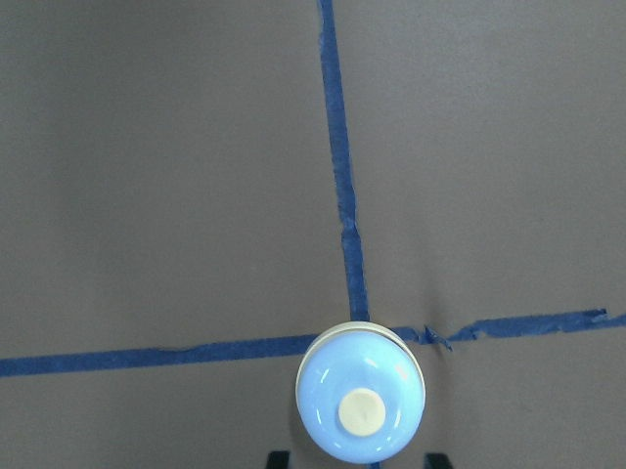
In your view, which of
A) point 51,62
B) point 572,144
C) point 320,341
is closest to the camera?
point 320,341

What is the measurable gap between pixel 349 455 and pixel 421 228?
117 mm

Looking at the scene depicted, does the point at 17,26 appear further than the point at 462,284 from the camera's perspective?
Yes

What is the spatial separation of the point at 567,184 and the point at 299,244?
0.14 meters

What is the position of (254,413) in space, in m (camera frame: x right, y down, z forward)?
(-0.032, 0.096, 0.240)

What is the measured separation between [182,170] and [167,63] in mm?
62

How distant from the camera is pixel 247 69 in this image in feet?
0.83

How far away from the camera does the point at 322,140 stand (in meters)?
0.25

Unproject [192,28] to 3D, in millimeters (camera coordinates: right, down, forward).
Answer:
(-69, -115, 254)

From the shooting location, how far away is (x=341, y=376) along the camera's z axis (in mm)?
193

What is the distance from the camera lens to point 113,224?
0.836 ft

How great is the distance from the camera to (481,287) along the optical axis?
0.776 feet

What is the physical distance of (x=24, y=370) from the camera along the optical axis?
246 mm

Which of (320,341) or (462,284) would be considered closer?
(320,341)

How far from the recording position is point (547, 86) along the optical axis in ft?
0.79

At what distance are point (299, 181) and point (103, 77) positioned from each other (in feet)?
0.42

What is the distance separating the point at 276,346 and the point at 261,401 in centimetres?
3.0

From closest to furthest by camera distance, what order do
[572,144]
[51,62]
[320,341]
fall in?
1. [320,341]
2. [572,144]
3. [51,62]

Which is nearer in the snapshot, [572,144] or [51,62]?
[572,144]

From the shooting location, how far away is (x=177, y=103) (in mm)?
256

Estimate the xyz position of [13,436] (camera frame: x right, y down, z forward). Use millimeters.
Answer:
(-164, 111, 244)

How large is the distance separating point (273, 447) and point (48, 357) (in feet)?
0.43

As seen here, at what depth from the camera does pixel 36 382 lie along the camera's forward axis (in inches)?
9.68
